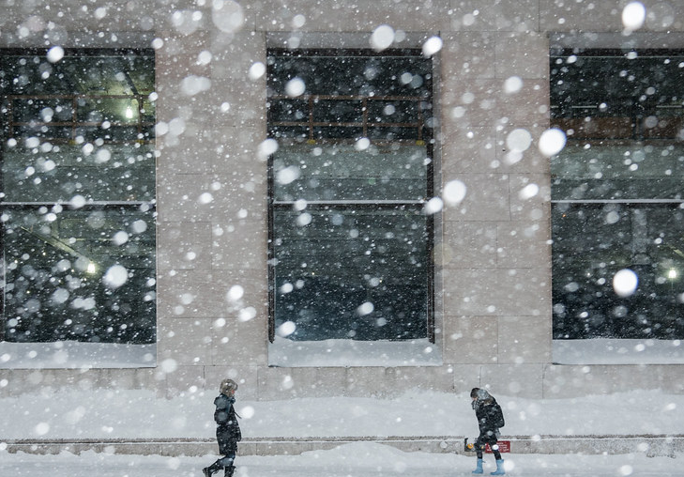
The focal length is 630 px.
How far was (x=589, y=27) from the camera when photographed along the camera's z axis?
11.6 meters

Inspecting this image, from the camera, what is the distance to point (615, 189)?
1234 centimetres

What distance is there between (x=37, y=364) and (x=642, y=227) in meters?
11.7

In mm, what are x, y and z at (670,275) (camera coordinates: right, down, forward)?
(6451, 734, 12244)

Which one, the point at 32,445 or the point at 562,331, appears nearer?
the point at 32,445

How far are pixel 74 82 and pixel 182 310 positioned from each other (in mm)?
4930

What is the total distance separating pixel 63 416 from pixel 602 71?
38.9 ft

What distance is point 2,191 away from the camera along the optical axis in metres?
11.8

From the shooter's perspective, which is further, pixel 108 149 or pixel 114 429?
pixel 108 149

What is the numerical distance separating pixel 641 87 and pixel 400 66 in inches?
190

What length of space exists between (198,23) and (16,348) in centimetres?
683

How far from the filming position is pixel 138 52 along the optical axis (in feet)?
40.3

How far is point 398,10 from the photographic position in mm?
11603

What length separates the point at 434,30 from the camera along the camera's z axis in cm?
1163

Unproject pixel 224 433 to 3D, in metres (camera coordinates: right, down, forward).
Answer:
(-1.58, 2.63, 8.33)

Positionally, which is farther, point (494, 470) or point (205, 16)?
point (205, 16)

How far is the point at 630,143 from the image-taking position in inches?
490

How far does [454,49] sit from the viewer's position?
37.8 feet

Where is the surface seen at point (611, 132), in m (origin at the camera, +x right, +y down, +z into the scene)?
(5.31, -2.07, 12.42)

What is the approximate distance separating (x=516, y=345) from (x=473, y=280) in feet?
4.59

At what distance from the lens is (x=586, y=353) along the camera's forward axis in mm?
11701
